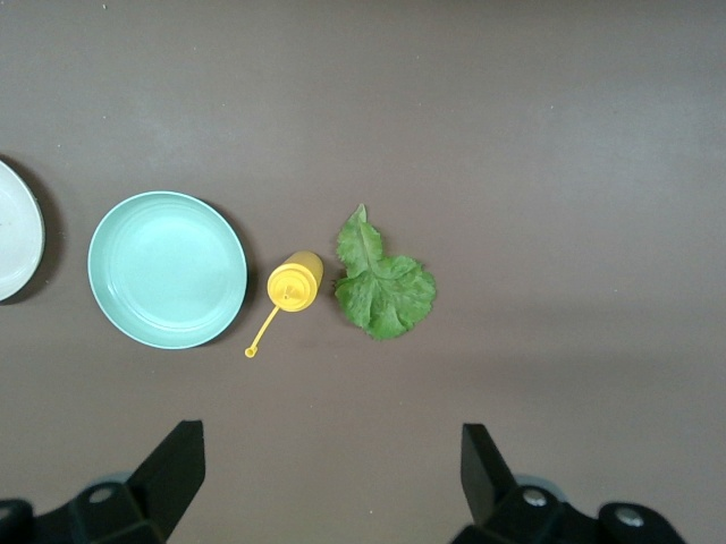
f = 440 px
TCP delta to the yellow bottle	left by 0.05 m; up by 0.02 m; forward by 0.25 m
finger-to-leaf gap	0.39 m
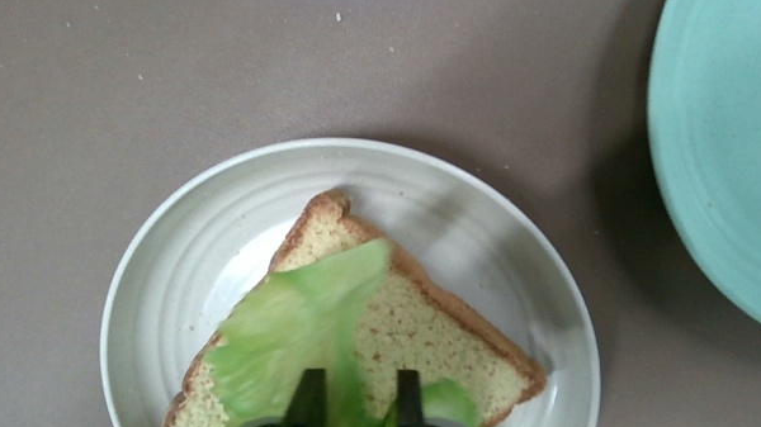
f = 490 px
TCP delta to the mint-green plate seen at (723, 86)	right by 0.13 m; up by 0.11 m; forward by 0.02 m
